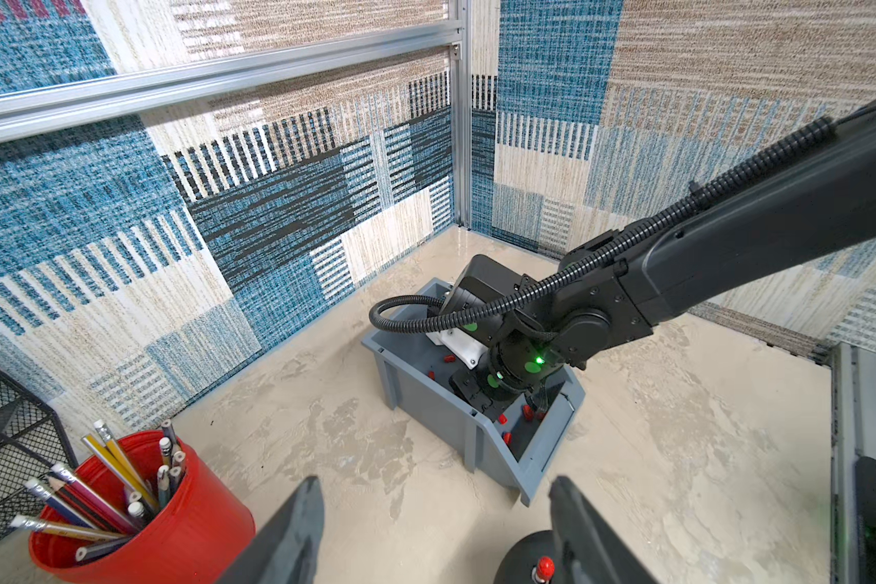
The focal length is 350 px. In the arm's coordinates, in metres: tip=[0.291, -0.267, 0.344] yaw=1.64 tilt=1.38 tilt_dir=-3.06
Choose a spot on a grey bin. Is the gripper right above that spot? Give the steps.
Grey bin: at (457, 429)
Going straight down, the gripper lands: below the picture
Offset right in the picture ≈ 0.000 m
Offset up in the picture ≈ 0.188 m
Picture right, in the arm's axes = (cos(yaw), sin(yaw)) = (cos(1.64), sin(1.64)) = (-0.069, 0.998)
Picture up, in the arm's axes = (-sin(yaw), cos(yaw)) = (-0.998, -0.069)
Move = offset right · picture right + offset up · picture up = 0.000 · (-0.069, 0.998) + 0.188 · (-0.998, -0.069) = (-0.188, -0.013) m
Target = tip + move = (0.291, -0.267) + (-0.188, -0.013) = (0.103, -0.280) m
Length of the move = √((-0.188)² + (-0.013)²) = 0.188 m
Lined up (within 0.02 m)? 0.188 ≥ 0.02, so no
